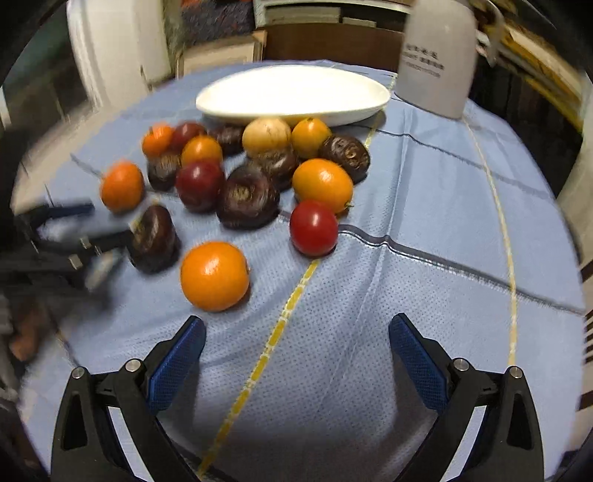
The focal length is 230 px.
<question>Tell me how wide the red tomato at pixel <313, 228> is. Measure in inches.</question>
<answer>1.1 in</answer>
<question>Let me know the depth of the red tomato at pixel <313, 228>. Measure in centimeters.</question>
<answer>12.2 cm</answer>
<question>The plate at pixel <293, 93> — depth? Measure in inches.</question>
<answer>11.3 in</answer>
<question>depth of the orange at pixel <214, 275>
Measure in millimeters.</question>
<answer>100 mm</answer>
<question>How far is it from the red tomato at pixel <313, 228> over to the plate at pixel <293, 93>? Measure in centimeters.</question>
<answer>28.5 cm</answer>
